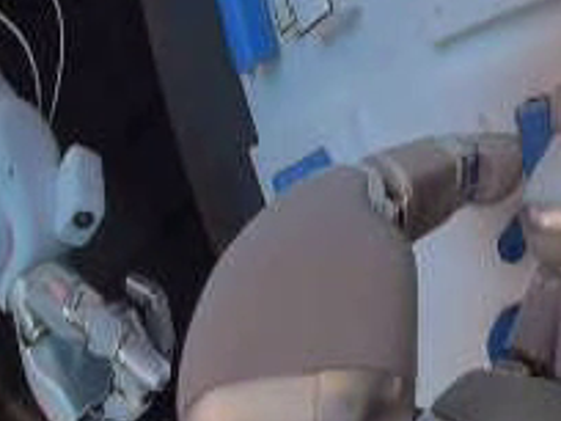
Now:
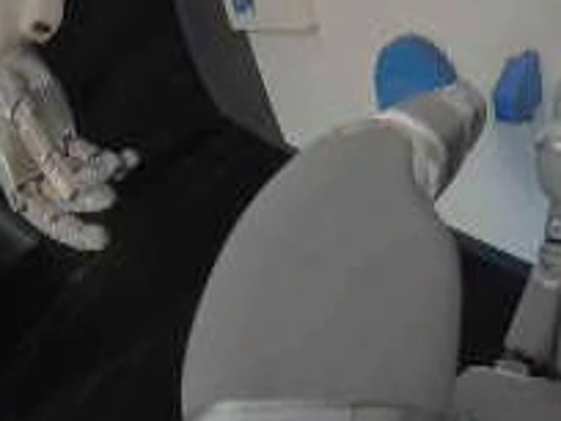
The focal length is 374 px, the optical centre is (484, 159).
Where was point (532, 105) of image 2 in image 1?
out of view
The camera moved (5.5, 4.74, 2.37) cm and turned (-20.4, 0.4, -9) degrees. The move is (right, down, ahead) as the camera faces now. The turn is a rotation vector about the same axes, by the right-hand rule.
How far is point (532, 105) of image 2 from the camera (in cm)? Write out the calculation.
Same point in image 1: out of view, so can't triangulate
Depth ≈ 15.1 cm
